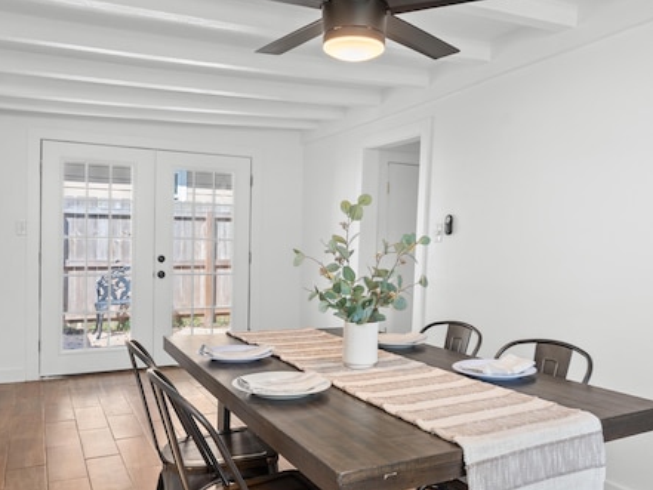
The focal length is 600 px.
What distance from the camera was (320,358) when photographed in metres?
2.36

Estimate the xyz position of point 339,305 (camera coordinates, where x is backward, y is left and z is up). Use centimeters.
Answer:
(-212, -5, -21)

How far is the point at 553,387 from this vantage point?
2.00 meters

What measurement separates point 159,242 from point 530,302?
12.0 ft

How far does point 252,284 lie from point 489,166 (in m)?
3.22

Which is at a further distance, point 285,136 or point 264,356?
point 285,136

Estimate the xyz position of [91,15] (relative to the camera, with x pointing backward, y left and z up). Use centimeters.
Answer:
(-319, 122, 119)

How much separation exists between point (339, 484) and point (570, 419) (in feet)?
2.35

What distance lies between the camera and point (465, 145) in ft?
12.5

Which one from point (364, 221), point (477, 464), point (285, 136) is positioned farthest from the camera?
point (285, 136)

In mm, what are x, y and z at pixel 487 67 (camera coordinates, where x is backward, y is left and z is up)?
(-3608, -979, 1075)

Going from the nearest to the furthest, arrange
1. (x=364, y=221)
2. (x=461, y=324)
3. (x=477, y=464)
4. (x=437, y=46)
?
(x=477, y=464) < (x=437, y=46) < (x=461, y=324) < (x=364, y=221)

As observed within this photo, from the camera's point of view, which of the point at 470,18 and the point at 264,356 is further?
the point at 470,18

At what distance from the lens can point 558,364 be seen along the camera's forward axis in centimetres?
235

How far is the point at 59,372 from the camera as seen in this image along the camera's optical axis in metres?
5.45

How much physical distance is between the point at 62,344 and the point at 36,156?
1658 mm

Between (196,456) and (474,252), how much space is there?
7.18ft

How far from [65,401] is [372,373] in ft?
11.0

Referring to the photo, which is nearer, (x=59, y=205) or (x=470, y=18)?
(x=470, y=18)

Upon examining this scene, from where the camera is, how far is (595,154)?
2.93 metres

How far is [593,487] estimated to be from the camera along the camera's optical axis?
160 cm

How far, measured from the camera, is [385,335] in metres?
2.81

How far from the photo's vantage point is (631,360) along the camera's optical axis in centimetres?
274
